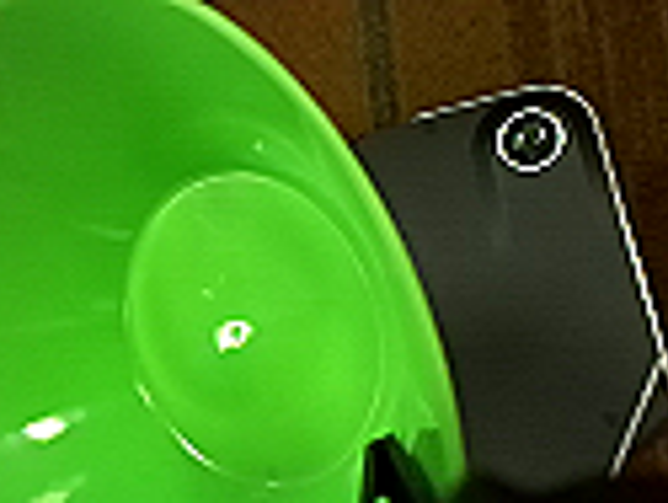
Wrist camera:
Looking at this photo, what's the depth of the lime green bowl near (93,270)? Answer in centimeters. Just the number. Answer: 18.7
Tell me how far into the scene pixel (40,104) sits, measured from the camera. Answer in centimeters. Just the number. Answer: 15.6
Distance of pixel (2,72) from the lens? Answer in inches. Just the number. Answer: 5.7
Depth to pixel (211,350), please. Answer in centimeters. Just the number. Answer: 17.8
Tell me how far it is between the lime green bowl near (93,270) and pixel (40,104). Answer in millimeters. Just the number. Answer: 63
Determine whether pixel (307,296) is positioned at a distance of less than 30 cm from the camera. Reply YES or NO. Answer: YES
